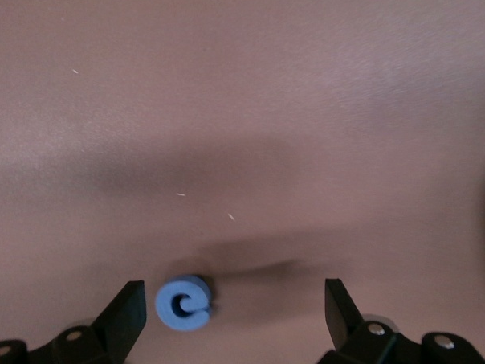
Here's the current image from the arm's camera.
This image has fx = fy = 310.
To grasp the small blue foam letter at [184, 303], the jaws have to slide left.
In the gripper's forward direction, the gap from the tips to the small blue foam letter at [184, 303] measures 0.6 in.
